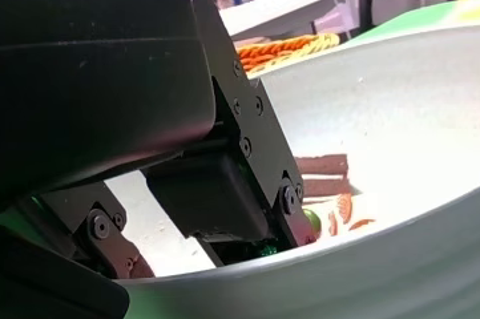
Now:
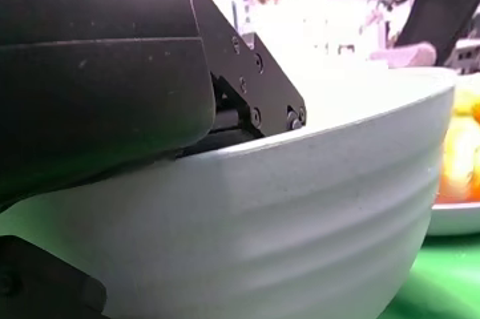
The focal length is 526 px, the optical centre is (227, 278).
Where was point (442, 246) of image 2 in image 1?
out of view
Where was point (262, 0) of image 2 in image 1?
out of view
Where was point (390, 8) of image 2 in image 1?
out of view
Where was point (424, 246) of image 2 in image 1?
out of view
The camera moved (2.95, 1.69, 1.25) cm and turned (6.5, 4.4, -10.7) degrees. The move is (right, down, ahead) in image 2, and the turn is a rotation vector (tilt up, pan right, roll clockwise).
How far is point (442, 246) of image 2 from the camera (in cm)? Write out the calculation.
Match in image 1: out of view, so can't triangulate
Estimated depth ≈ 30.2 cm
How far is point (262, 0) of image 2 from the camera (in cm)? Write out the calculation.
Match in image 1: out of view, so can't triangulate
Estimated depth ≈ 555.2 cm
